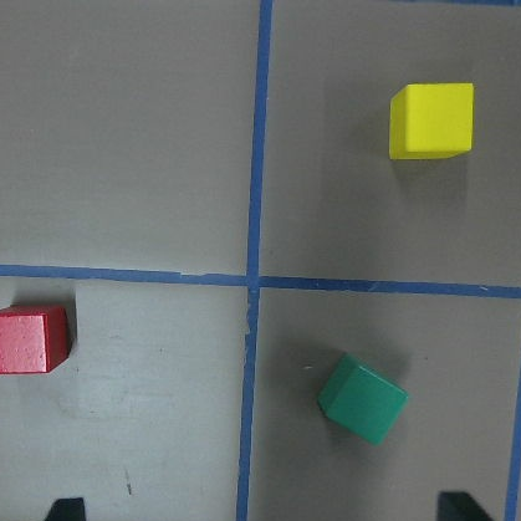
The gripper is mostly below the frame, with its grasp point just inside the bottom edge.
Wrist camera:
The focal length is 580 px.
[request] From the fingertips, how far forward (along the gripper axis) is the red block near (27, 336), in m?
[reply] 0.293 m
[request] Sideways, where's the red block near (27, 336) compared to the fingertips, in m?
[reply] Left 0.157 m
